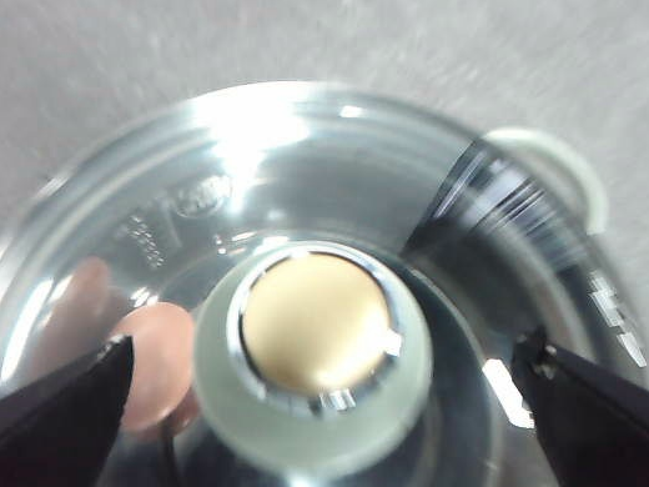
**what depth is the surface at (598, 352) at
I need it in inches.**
It's roughly 8.6 in from the lens.

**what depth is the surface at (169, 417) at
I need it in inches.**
It's roughly 11.1 in from the lens.

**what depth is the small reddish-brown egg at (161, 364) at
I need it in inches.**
It's roughly 10.4 in from the lens.

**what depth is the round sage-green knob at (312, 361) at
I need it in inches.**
It's roughly 6.0 in from the lens.

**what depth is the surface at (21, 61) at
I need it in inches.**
It's roughly 16.4 in from the lens.

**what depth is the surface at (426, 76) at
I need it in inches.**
It's roughly 17.2 in from the lens.

